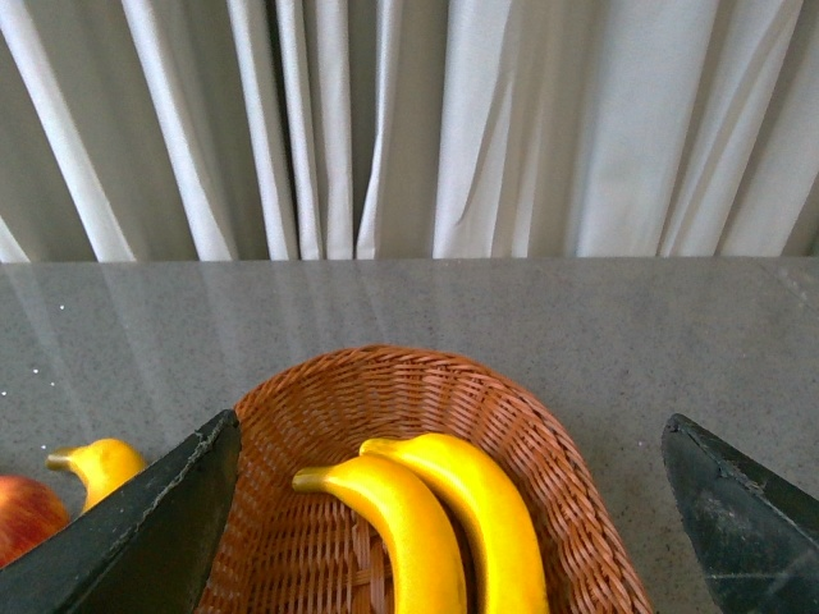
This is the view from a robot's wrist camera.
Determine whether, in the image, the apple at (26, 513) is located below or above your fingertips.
Below.
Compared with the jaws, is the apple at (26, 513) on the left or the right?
Left.
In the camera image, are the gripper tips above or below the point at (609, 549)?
Above.
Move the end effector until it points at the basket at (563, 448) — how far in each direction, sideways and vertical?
Right by 8.6cm and down by 15.9cm.
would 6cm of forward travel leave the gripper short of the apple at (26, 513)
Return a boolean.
True
